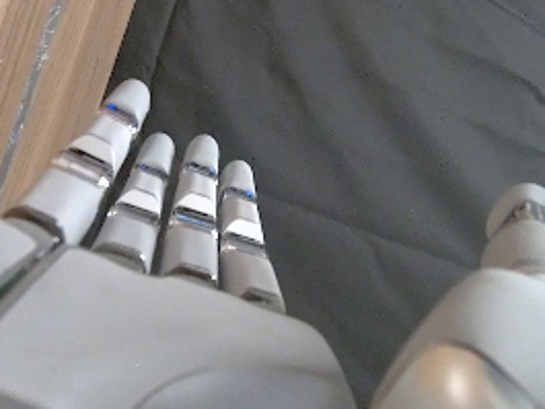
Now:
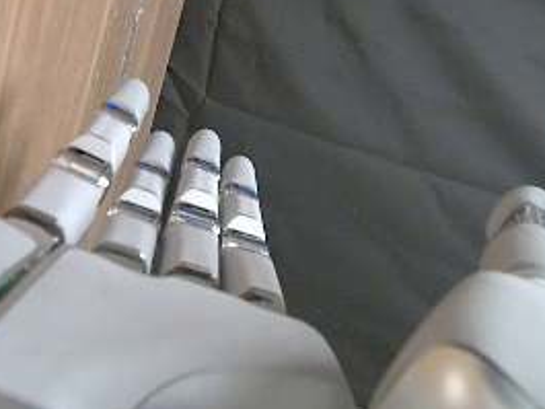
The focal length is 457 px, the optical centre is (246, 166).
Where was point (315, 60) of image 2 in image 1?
[257, 111]
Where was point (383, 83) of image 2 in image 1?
[326, 138]
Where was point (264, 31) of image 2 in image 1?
[205, 79]
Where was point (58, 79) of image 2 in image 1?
out of view
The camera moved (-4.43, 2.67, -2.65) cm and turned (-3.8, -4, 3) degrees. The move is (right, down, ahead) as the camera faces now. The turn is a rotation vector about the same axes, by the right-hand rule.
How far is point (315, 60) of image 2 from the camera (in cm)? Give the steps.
In image 1: (257, 111)
Lens distortion: small, but non-square pixels can throw off triangulation
Depth by eye: about 65.9 cm
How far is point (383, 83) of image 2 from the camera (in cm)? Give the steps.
In image 1: (326, 138)
Lens distortion: small, but non-square pixels can throw off triangulation
Depth by eye: about 68.0 cm
